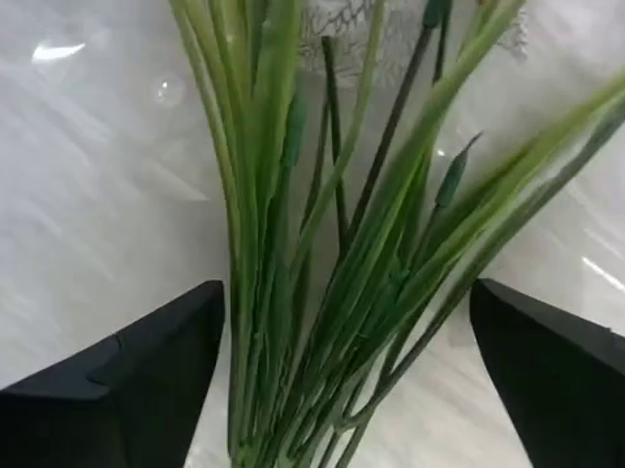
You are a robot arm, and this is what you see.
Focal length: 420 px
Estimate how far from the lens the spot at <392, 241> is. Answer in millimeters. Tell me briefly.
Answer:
The spot at <392, 241> has a depth from the camera of 102 mm.
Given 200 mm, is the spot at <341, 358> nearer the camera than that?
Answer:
Yes
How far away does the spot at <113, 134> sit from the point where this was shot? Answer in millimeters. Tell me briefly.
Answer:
Measured from the camera, the spot at <113, 134> is 108 mm away.
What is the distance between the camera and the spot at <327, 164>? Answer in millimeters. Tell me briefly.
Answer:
Measured from the camera, the spot at <327, 164> is 103 mm away.
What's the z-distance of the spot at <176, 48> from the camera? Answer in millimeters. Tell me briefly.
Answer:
Measured from the camera, the spot at <176, 48> is 103 mm away.
